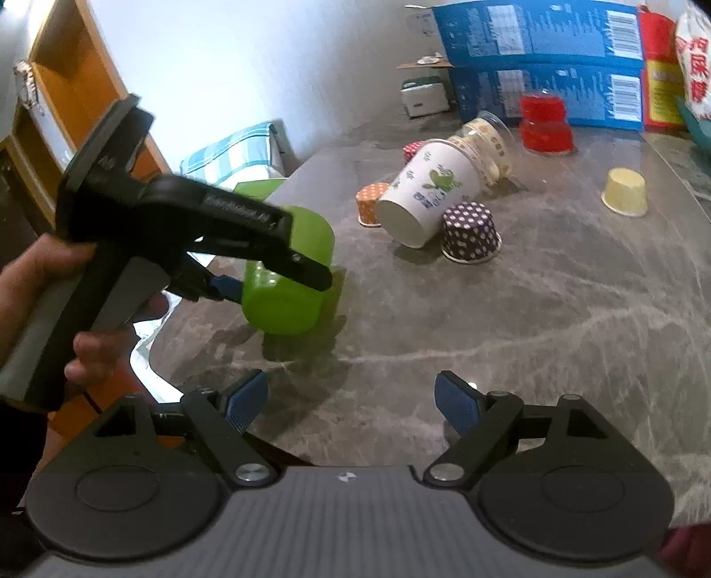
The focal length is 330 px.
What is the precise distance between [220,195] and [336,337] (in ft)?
0.423

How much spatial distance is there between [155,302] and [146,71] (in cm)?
124.6

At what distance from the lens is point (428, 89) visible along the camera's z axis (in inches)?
20.79

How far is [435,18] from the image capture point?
1.093 feet

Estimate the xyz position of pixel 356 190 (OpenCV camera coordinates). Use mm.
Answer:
(5, -135, 404)

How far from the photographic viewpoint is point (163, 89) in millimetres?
879

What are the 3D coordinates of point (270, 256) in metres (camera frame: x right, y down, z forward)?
(-0.044, -0.022, 0.176)

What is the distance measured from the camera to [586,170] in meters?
0.275

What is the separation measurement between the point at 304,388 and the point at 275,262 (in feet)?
0.280

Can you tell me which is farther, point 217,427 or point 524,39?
point 524,39

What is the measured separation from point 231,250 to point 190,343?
16.9cm

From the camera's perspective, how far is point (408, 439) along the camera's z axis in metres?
0.162

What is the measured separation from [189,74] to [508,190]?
1065 mm

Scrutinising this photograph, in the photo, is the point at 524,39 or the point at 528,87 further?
the point at 528,87

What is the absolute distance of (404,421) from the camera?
0.171m

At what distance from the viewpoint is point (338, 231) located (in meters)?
0.343

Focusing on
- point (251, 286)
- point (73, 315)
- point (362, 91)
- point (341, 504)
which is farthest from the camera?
point (362, 91)

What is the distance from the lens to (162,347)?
1.013 ft

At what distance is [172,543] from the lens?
3.3 cm

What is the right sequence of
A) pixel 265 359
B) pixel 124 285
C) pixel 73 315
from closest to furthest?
1. pixel 73 315
2. pixel 124 285
3. pixel 265 359

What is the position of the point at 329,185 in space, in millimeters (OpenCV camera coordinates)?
(-31, -158, 448)

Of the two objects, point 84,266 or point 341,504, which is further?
point 84,266

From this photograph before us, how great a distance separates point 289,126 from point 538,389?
3.063 ft
